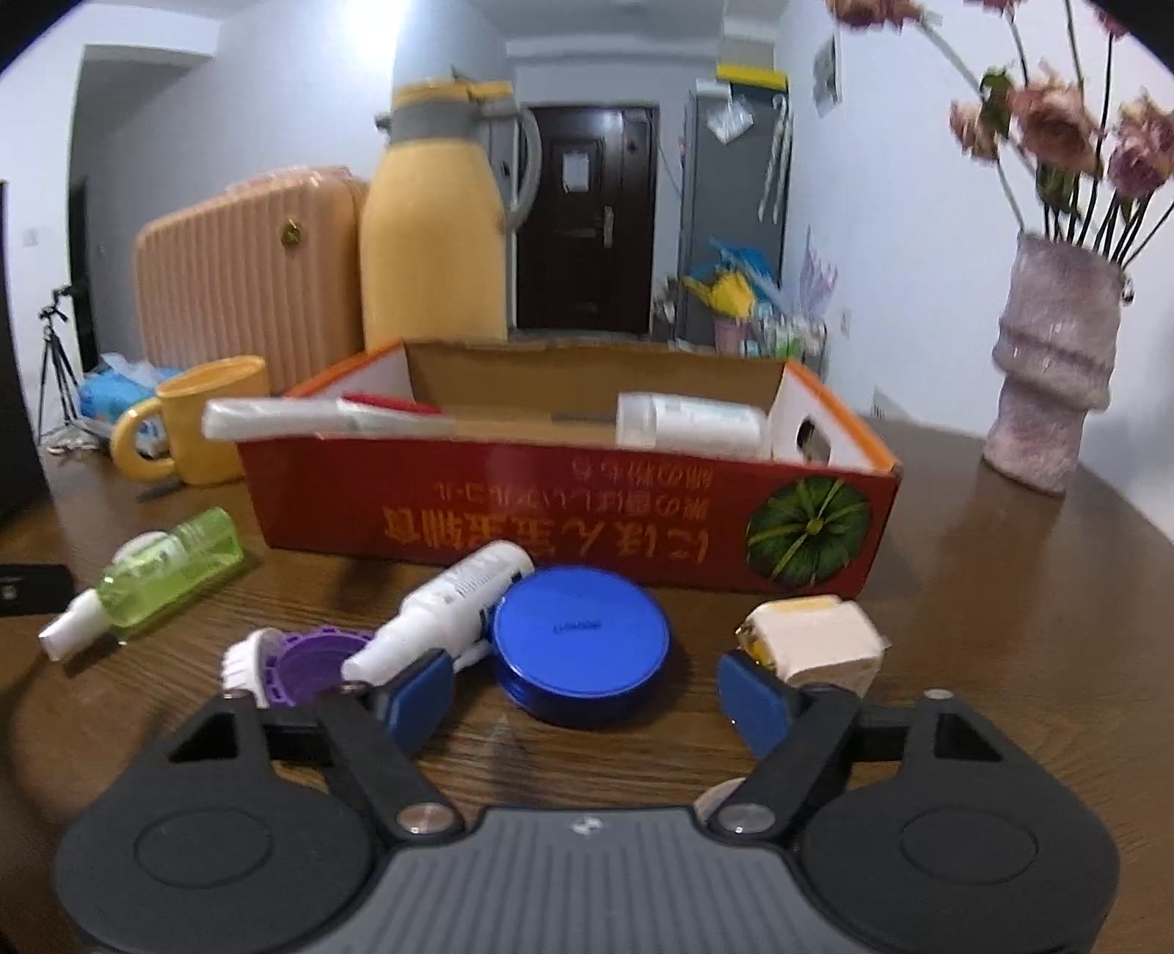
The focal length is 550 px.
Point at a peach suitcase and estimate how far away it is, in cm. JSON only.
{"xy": [254, 269], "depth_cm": 41.5}
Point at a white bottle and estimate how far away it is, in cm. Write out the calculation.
Pixel: (446, 610)
Endpoints: (418, 589), (461, 656)
Size in pixels = √((461 − 418)² + (656 − 589)²) = 80 px
True size ≈ 2.9 cm
Depth = focal length × true size / size in pixels = 550 × 2.9 / 80 = 19.9 cm
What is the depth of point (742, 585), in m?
0.252
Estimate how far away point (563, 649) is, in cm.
19.0
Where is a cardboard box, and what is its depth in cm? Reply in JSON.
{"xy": [532, 468], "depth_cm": 23.1}
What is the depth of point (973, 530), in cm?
32.2
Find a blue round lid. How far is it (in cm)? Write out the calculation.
Pixel: (572, 630)
Endpoints: (493, 617), (667, 648)
Size in pixels = √((667 − 493)² + (648 − 617)²) = 177 px
True size ≈ 6.5 cm
Depth = focal length × true size / size in pixels = 550 × 6.5 / 177 = 20.2 cm
